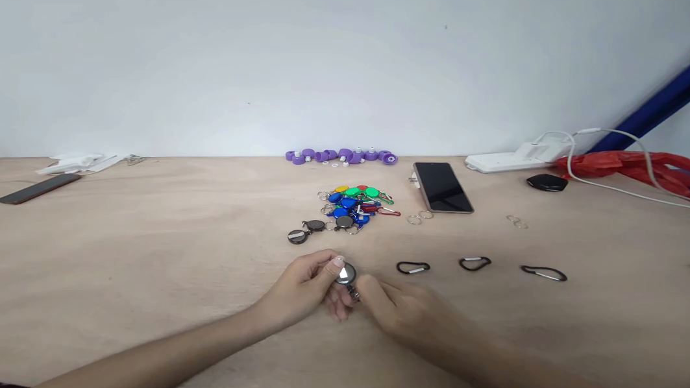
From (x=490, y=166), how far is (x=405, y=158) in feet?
0.636

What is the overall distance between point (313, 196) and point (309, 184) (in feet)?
0.180

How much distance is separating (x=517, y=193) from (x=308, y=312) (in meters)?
0.518

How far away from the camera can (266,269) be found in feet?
0.989

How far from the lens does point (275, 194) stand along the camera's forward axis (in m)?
0.444

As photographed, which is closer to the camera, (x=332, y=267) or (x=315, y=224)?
(x=332, y=267)

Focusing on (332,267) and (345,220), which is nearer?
(332,267)

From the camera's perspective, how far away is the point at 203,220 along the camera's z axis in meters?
0.367

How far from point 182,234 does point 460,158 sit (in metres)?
0.732

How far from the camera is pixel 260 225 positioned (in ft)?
1.205

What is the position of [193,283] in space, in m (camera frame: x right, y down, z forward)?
(-0.219, 0.173, 0.272)

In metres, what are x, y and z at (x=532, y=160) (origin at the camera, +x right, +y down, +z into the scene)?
(0.466, -0.116, 0.593)

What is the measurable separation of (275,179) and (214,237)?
0.232m

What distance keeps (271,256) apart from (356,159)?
0.388m

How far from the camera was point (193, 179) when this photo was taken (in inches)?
18.87

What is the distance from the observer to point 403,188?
0.486 metres

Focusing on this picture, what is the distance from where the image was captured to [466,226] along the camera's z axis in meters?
0.405

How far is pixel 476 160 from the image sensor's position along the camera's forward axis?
572 millimetres

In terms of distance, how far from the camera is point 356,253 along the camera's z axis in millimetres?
339

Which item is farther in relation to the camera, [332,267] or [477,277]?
[477,277]

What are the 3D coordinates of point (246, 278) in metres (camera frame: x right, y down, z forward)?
(-0.144, 0.163, 0.286)
